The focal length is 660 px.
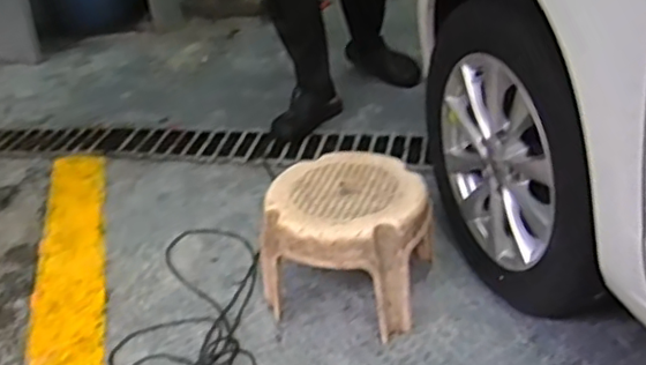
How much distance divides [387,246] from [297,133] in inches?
36.53

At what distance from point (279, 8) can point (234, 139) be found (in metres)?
0.43

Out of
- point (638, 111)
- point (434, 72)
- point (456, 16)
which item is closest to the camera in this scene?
point (638, 111)

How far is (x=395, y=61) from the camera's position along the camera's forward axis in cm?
235.1

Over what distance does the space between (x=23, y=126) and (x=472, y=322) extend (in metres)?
1.90

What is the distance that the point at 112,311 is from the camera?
1495 mm

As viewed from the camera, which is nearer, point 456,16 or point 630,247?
point 630,247

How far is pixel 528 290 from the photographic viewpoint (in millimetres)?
1266

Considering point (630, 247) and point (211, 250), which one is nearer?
point (630, 247)

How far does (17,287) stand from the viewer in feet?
5.34

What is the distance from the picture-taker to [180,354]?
132.7 cm

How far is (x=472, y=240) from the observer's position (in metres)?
1.46

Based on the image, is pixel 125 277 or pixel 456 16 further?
pixel 125 277

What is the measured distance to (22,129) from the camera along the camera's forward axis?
248.8 cm

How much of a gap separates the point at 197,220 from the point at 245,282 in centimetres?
35.1

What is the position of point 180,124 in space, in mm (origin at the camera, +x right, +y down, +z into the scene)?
(-495, -198, 2369)

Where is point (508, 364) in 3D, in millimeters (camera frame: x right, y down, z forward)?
(353, 347, 1222)

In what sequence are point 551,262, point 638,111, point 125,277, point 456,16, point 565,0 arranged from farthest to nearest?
point 125,277 → point 456,16 → point 551,262 → point 565,0 → point 638,111

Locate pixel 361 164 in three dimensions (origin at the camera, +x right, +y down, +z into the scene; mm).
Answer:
(85, -36, 1446)

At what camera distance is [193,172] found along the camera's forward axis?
2049 mm

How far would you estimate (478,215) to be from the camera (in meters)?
1.44

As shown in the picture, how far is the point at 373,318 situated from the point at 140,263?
62.7 centimetres

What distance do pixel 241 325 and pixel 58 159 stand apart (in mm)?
1131
